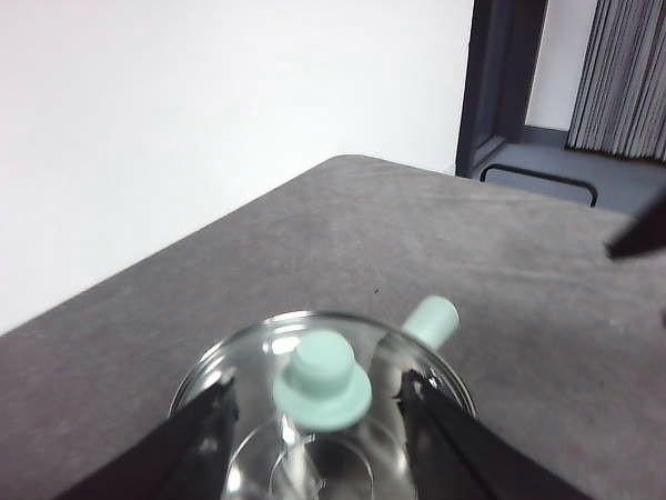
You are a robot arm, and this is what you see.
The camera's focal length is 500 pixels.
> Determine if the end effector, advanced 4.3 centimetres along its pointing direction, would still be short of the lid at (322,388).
Yep.
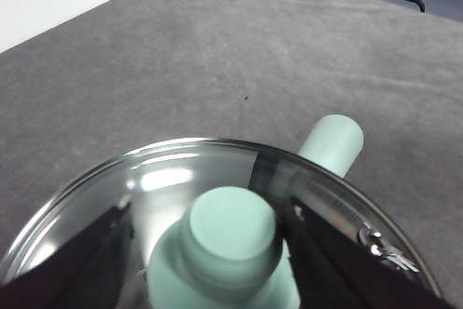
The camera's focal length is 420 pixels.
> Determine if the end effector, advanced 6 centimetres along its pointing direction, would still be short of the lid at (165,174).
Yep.
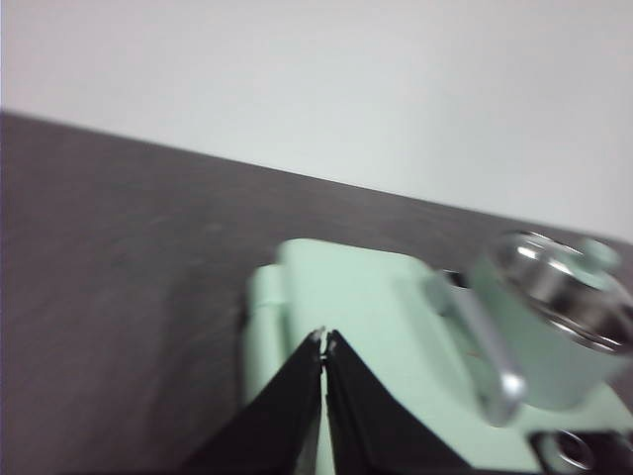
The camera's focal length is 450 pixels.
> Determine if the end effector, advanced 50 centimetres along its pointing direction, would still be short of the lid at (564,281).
Nope.
